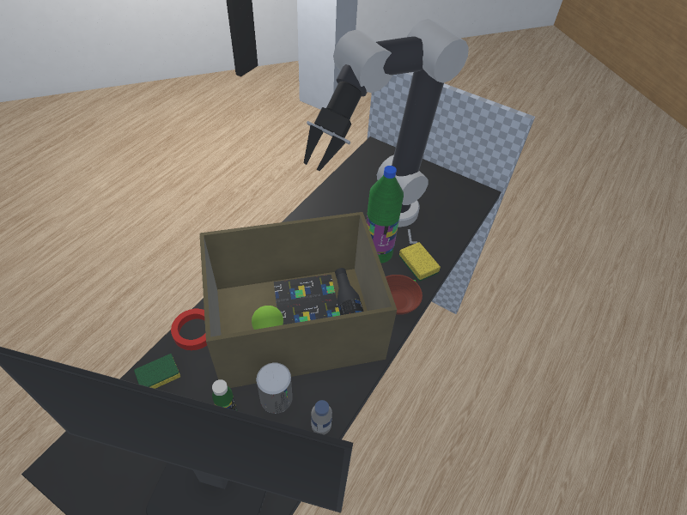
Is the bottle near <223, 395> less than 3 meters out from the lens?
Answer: yes
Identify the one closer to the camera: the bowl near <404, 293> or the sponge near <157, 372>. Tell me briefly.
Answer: the sponge
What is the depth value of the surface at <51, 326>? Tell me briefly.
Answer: I'd say 2.08 meters.
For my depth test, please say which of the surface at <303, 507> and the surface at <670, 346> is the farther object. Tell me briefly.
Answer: I think the surface at <670, 346>.
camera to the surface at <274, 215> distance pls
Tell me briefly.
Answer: It's about 2.55 meters away.
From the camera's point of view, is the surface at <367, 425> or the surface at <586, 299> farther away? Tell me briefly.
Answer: That would be the surface at <586, 299>.
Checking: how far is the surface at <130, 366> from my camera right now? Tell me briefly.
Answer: About 1.98 meters from the camera.
